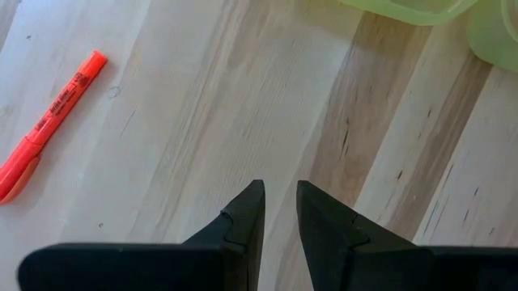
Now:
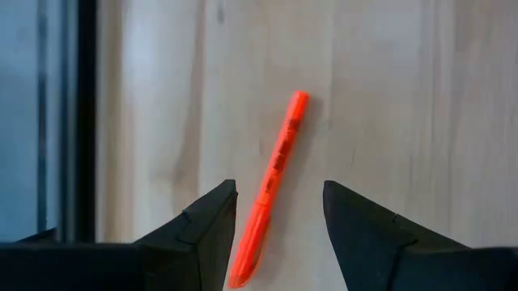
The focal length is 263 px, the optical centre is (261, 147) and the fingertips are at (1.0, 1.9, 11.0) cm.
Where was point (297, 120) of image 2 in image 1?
[86, 77]
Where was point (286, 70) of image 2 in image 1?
[97, 29]
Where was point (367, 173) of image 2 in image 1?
[134, 142]
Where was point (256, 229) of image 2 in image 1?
[18, 160]
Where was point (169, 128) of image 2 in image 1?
out of view
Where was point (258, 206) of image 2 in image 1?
[26, 141]
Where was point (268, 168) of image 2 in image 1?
[46, 109]
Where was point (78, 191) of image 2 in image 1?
out of view
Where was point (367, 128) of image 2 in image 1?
[145, 104]
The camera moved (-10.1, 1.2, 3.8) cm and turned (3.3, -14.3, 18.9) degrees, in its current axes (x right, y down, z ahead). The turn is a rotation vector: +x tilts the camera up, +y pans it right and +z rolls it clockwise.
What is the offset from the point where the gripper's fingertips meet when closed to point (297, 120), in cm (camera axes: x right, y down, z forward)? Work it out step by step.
Same point in image 1: (86, 77)
Lens distortion: small
Without the rotation = (86, 77) rotated by (-3.3, 14.3, -18.9) degrees = (160, 143)
Shift in x = 160 - 297 = -137 px
Pixels from centre = 160 - 261 = -101 px
Depth = (focal length × move right - pixels from centre × move ahead) / shift = (263 × (-10.1) - (-101) × 3.8) / (-137) = (-2656.3 - (-383.8)) / (-137) = -2272.5 / (-137) = 16.6 cm
Right of the camera = (x - centre x) × depth / focal length = (297 - 261) × 16.6 / 263 = 2.3 cm
Down from the camera = (y - centre y) × depth / focal length = (120 - 147) × 16.6 / 263 = -1.7 cm
From the fingertips = (right, down, depth) - fingertips = (2.3, -1.7, 16.6) - (1.0, 1.9, 11.0) = (1.3, -3.6, 5.6) cm
If I closed now, would that point be between the fingertips? no
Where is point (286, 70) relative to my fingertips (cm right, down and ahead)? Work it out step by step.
Same point in image 1: (97, 29)
Lens distortion: small
Without the rotation = (97, 29) rotated by (-3.3, 14.3, -18.9) degrees = (156, 101)
Shift in x = 156 - 286 = -130 px
Pixels from centre = 156 - 261 = -105 px
Depth = (focal length × move right - pixels from centre × move ahead) / shift = (263 × (-10.1) - (-105) × 3.8) / (-130) = (-2656.3 - (-399)) / (-130) = -2257.3 / (-130) = 17.4 cm
Right of the camera = (x - centre x) × depth / focal length = (286 - 261) × 17.4 / 263 = 1.7 cm
Down from the camera = (y - centre y) × depth / focal length = (70 - 147) × 17.4 / 263 = -5.1 cm
From the fingertips = (right, down, depth) - fingertips = (1.7, -5.1, 17.4) - (1.0, 1.9, 11.0) = (0.7, -7.0, 6.4) cm
If I closed now, would that point be between the fingertips? no
